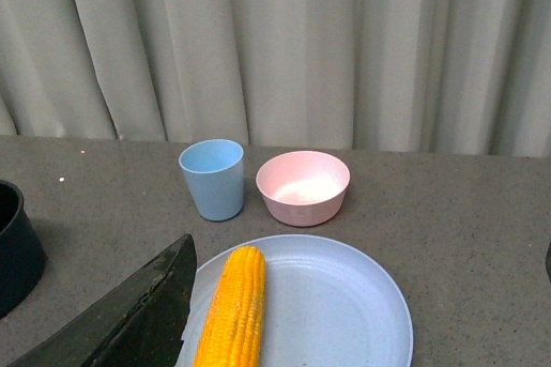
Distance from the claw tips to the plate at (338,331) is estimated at 326 millimeters.
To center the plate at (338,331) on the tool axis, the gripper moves 1 millimeter right and 272 millimeters down.
